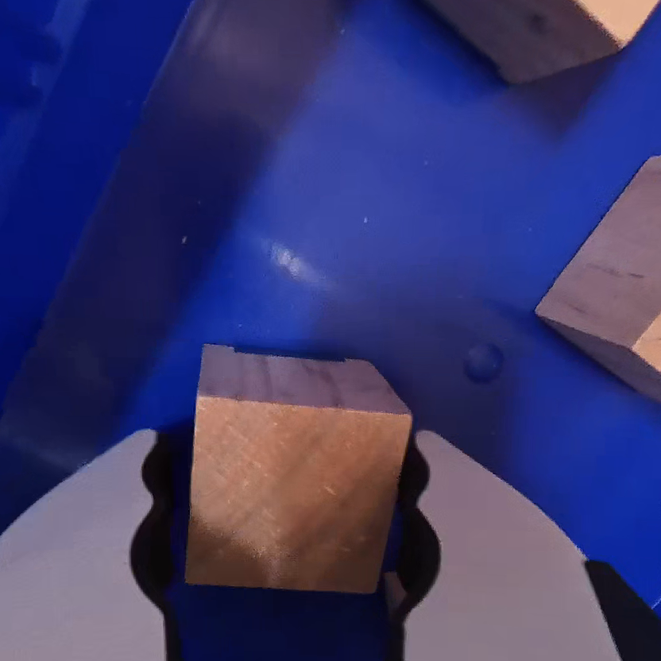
Check which of the spot at pixel (503, 272) and the plain wooden cube at (292, 498) is farther from the camera.
=> spot at pixel (503, 272)
Depth estimate for the spot at pixel (342, 145), please. Report lengths in centimeters.
=> 14.3
Give an estimate of the distance between the spot at pixel (416, 249) and the plain wooden cube at (292, 498). Report lengths in centimeters.
=> 6.4
